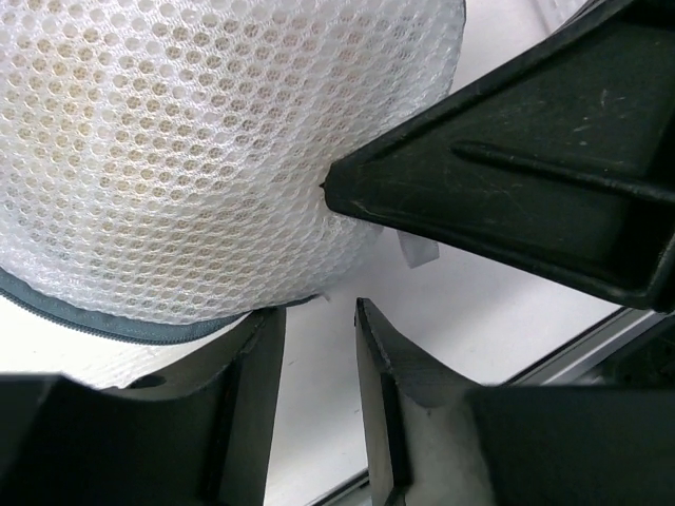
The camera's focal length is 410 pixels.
The depth gap between the surface at (587, 419) and the farther surface at (340, 483) is 8 in.
Measured from the camera, the surface at (129, 41) is 3 in away.
Taking depth into account, the surface at (587, 419) and the surface at (464, 59) are 11 in apart.
Straight-line distance, the surface at (421, 67) to the surface at (340, 483): 9 in.
